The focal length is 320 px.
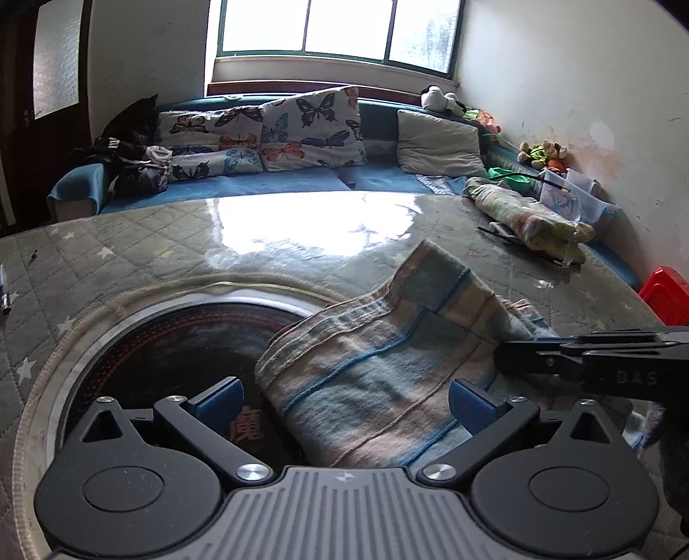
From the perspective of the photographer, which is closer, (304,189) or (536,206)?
(536,206)

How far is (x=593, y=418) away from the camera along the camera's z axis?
72 mm

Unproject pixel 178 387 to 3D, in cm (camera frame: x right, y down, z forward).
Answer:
(-11.5, 5.8, 19.0)

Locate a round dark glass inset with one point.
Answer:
(172,345)

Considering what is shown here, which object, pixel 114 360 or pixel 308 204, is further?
pixel 308 204

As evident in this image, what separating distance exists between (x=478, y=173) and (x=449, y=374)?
6.332ft

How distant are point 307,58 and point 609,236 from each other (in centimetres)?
243.2

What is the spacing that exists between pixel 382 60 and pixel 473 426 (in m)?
2.988

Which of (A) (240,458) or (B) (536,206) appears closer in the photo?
(A) (240,458)

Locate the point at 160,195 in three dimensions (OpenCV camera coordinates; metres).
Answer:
(-0.800, -0.457, 1.146)

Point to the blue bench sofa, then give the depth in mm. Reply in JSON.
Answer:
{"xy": [267, 185], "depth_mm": 1308}

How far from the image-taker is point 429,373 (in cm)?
17.9

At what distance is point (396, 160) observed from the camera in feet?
6.022

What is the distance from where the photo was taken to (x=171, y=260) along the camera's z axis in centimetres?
29.2

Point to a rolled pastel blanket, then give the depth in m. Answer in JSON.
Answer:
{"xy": [526, 220], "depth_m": 0.385}

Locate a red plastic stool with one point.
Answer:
(668,293)

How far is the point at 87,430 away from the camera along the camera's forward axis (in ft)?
0.211

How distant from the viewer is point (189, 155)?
134.7 centimetres

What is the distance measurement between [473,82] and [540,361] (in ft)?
9.730

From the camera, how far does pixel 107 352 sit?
198mm

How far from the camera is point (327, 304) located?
0.271 meters
